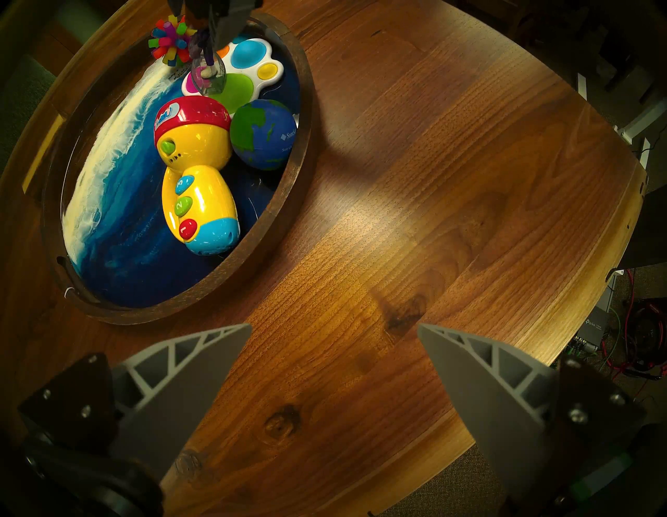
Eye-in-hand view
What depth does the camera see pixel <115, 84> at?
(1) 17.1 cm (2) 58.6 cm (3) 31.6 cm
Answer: 3
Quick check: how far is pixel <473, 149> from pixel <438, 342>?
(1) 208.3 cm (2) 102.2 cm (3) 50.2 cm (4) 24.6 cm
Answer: 4
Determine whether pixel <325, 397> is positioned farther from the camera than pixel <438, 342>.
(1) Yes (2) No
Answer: 1
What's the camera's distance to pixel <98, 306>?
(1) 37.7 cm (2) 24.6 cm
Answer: 2
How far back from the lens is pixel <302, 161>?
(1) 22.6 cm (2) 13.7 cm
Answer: 1
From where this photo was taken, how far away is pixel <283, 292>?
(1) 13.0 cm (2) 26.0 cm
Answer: 2
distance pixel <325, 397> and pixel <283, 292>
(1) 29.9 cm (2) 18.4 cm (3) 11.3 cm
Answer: 3
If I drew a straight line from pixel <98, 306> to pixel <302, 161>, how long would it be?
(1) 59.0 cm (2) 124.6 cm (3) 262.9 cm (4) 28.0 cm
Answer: 4
